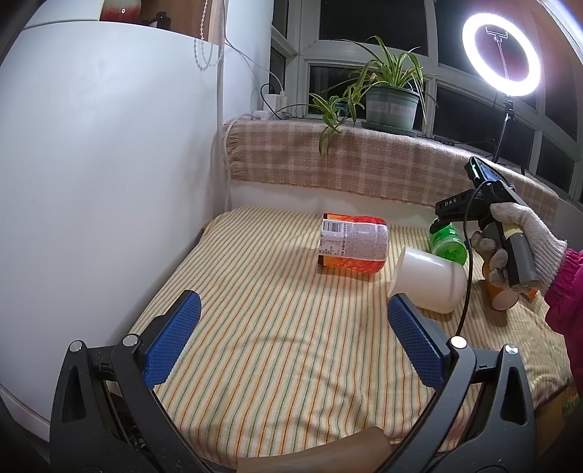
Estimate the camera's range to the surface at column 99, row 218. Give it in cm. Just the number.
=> 21.2
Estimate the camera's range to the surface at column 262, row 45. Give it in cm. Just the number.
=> 51.8
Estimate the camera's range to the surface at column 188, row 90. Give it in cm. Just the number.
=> 32.3
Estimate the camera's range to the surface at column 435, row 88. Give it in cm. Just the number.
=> 81.1
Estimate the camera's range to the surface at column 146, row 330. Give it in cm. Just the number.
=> 6.8
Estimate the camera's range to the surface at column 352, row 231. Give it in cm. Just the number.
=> 29.2
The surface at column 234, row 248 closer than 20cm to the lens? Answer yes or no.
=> no
